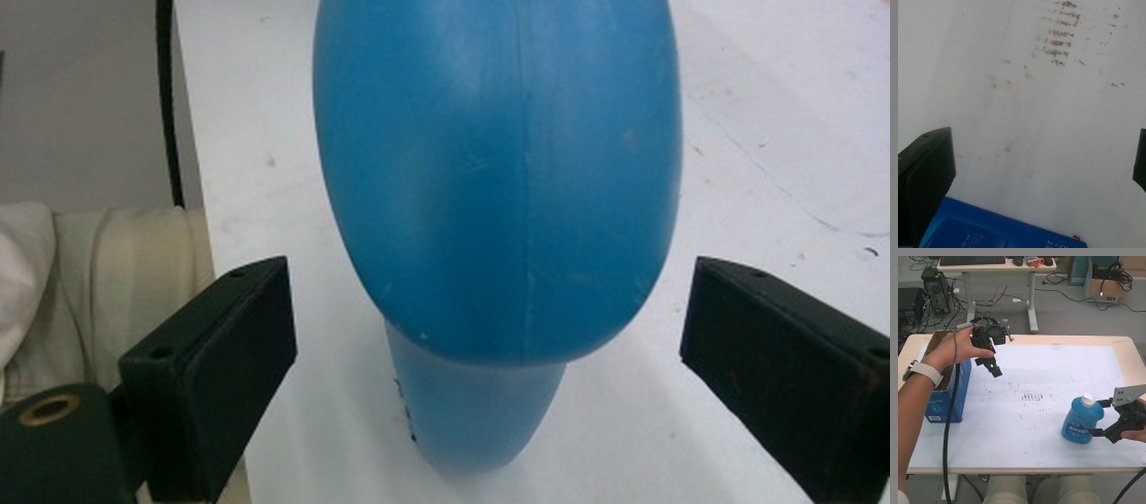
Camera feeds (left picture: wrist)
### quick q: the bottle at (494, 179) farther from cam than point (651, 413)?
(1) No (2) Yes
(1) No

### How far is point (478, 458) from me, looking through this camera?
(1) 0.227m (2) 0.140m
(2) 0.140m

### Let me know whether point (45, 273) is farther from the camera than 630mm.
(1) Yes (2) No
(2) No

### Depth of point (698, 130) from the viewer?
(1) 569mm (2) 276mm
(2) 276mm

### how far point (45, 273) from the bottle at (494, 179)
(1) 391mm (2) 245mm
(1) 391mm

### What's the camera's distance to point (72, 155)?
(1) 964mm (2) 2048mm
(1) 964mm

